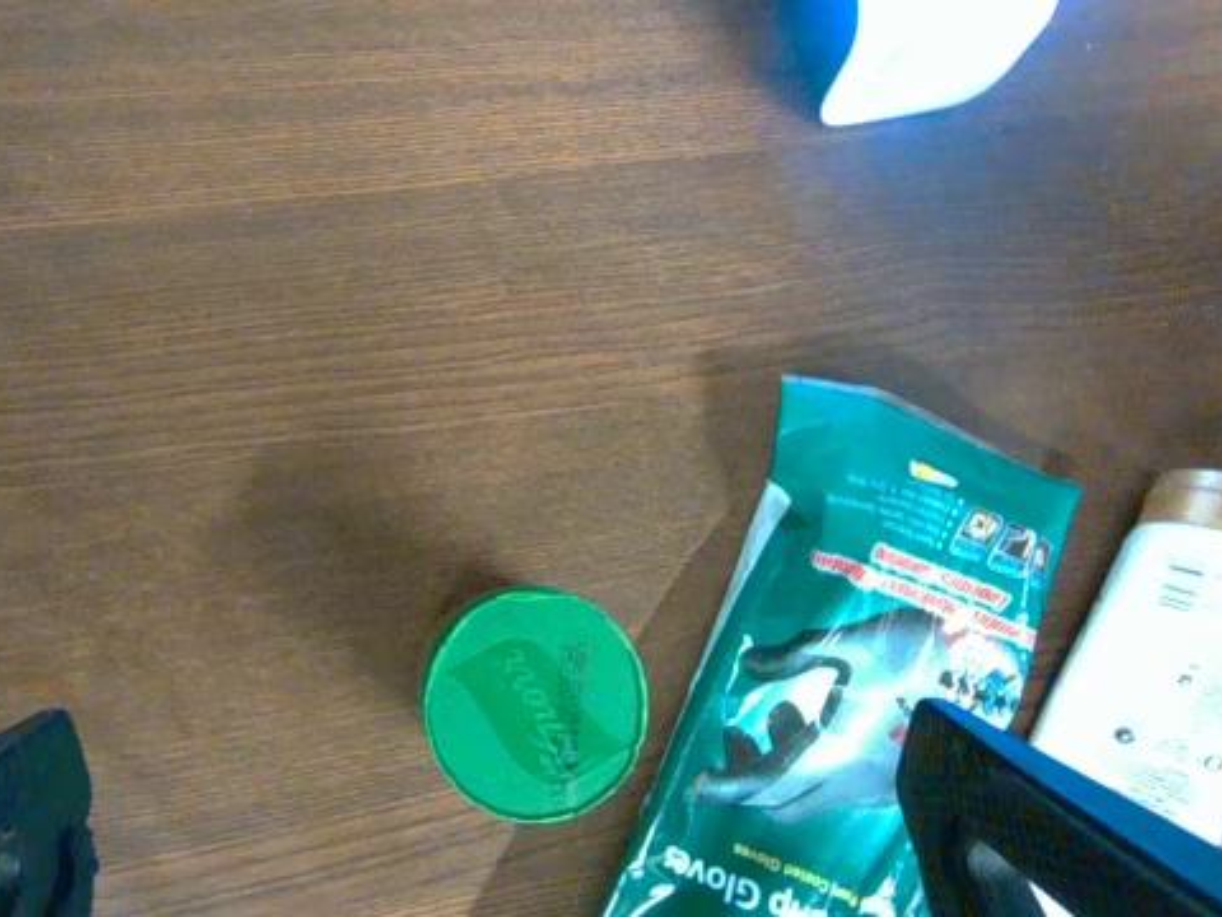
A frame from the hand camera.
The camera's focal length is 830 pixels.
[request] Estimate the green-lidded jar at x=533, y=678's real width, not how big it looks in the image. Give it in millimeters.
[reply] About 66 mm
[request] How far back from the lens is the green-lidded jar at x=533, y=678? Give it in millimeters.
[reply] About 244 mm
